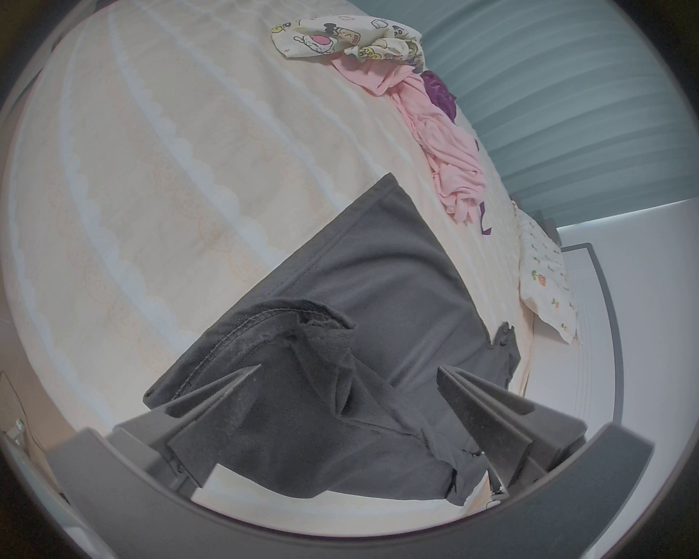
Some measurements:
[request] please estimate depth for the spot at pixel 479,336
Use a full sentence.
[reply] In camera coordinates, the spot at pixel 479,336 has a depth of 27.5cm.
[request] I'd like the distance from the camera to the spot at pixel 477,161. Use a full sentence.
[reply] Along the camera's viewing axis, the spot at pixel 477,161 is 24.2cm out.
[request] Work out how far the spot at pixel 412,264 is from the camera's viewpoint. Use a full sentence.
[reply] The estimated depth of the spot at pixel 412,264 from the camera is 19.0cm.
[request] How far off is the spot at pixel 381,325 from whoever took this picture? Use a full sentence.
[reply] Looking through the camera, the spot at pixel 381,325 is about 15.8cm away.
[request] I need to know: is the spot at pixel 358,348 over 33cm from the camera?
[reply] No.
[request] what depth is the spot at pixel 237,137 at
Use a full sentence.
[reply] The spot at pixel 237,137 appears at a camera distance of 11.3cm.
